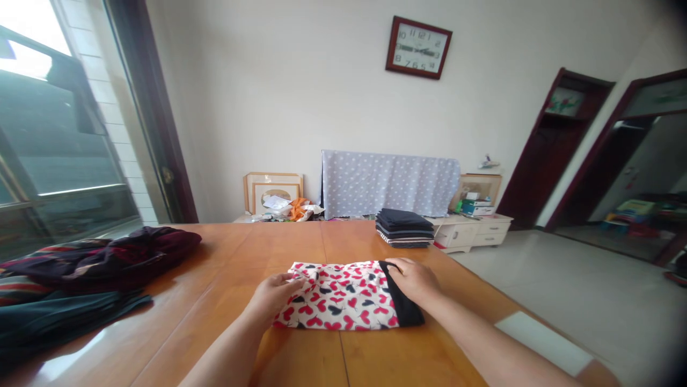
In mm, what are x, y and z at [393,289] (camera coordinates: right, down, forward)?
(113, 280, 400)

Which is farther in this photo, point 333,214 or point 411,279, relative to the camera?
point 333,214

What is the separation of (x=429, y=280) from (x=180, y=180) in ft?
5.365

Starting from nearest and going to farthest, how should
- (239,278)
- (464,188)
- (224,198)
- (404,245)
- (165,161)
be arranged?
(239,278) < (404,245) < (165,161) < (224,198) < (464,188)

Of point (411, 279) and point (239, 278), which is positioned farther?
point (239, 278)

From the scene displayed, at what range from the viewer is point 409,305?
0.359 meters

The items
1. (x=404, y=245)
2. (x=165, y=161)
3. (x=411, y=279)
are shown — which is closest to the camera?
(x=411, y=279)

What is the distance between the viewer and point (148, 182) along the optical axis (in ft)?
3.772

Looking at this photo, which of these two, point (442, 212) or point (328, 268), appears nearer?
point (328, 268)

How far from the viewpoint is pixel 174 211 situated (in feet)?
4.139

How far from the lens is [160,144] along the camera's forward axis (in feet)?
3.543

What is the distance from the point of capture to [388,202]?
5.248ft

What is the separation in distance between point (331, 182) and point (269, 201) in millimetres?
629

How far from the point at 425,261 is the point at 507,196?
108.36 inches

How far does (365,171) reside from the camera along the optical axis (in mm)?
1430

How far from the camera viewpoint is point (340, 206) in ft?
4.903

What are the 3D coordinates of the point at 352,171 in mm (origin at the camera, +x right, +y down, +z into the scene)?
(59, -294, 1389)

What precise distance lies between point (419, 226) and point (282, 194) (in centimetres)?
127.3

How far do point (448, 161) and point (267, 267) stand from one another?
1.798 m

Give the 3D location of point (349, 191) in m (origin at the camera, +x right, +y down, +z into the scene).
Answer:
(0.041, -0.079, 1.476)

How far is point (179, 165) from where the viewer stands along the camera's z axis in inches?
47.13

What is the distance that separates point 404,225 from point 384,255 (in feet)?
0.545

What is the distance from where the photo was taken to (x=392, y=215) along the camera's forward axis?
0.683 meters
